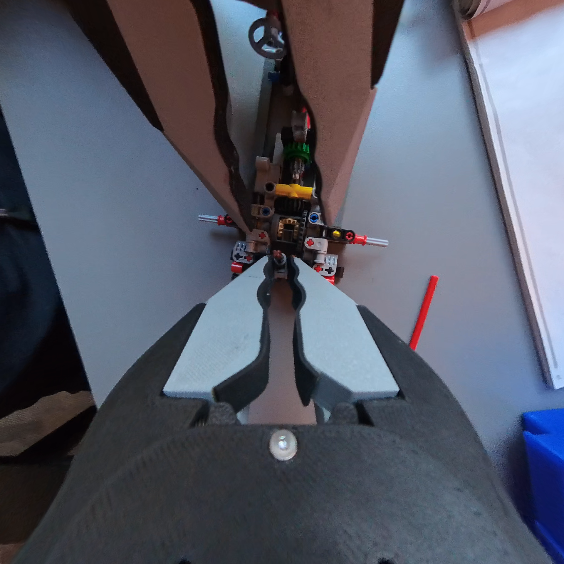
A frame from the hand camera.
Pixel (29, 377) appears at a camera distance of 25.0 cm.
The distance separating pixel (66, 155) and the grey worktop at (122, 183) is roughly 5.6 cm.
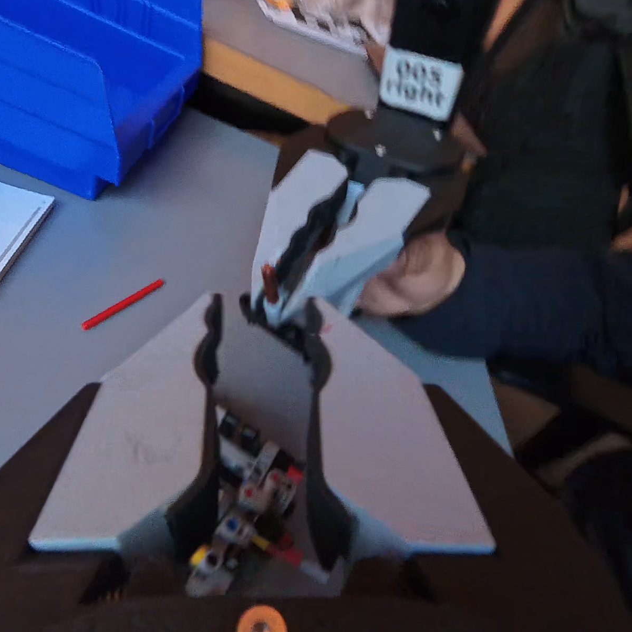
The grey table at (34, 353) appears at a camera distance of 20.6 cm.
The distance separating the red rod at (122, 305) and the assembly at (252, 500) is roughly 14.2 cm.
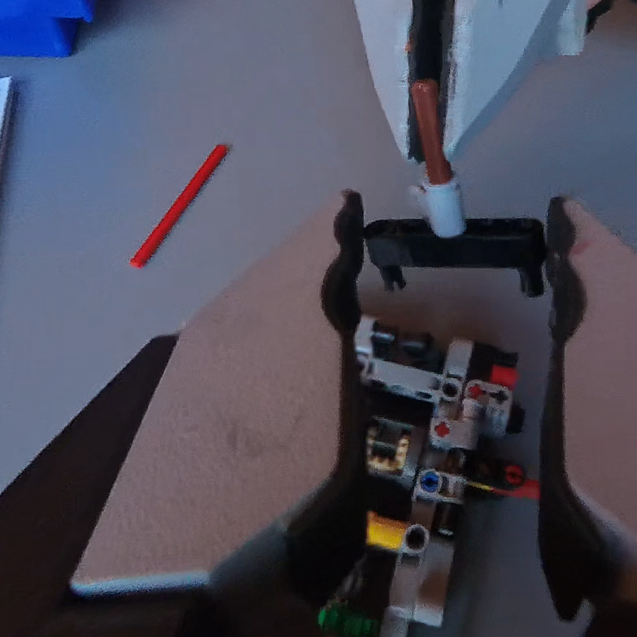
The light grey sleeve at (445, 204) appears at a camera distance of 12.7 cm.
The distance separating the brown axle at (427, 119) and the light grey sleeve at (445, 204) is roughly 1.8 cm.
